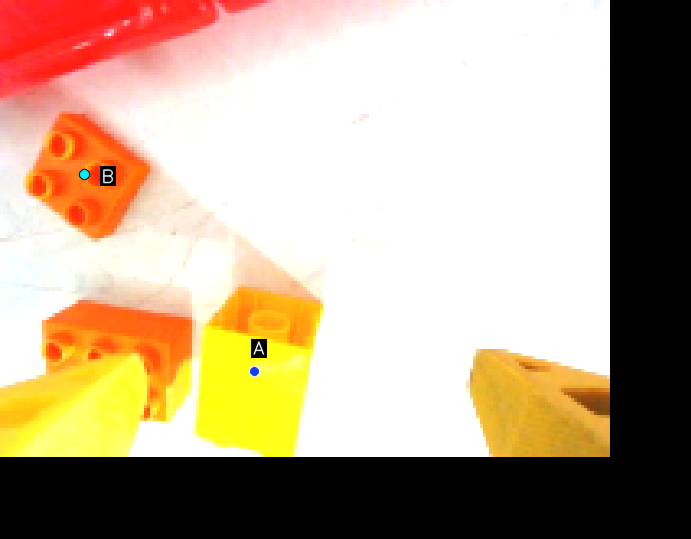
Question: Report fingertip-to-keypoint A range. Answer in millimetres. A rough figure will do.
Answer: Approx. 20 millimeters.

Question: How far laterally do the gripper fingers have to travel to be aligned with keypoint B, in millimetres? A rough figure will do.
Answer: Left 71 millimeters.

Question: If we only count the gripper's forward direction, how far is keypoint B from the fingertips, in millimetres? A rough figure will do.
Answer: Approx. 47 millimeters.

